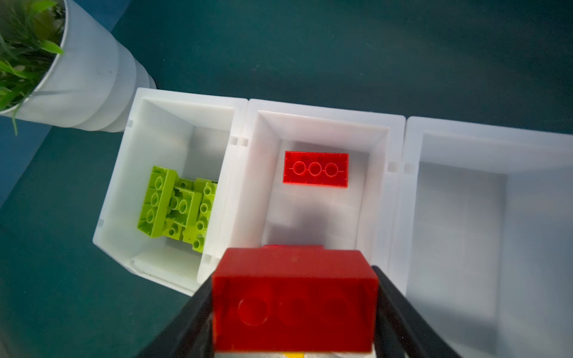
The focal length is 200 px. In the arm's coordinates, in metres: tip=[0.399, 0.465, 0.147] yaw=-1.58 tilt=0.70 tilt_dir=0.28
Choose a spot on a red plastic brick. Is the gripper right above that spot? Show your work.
Red plastic brick: pixel (295, 296)
Going straight down, the gripper lands at: (285, 280)
Offset right in the image: about 0.009 m
Offset up in the image: about 0.001 m
Image right, in the arm's axes = (cos(yaw), sin(yaw)) = (cos(-1.58), sin(-1.58)) = (-0.009, -1.000)
Image up, in the arm's axes = (-sin(yaw), cos(yaw)) = (1.000, -0.009)
Move = offset right * image right + offset up * image up = 0.009 * (-0.009, -1.000) + 0.001 * (1.000, -0.009) = (0.001, -0.009) m
Goal = tip + move = (0.399, 0.465) + (0.001, -0.009) = (0.400, 0.456) m
Length of the move = sqrt(0.001^2 + (-0.009)^2) = 0.009 m
Lined up (within 0.02 m)? 0.009 < 0.02, so yes
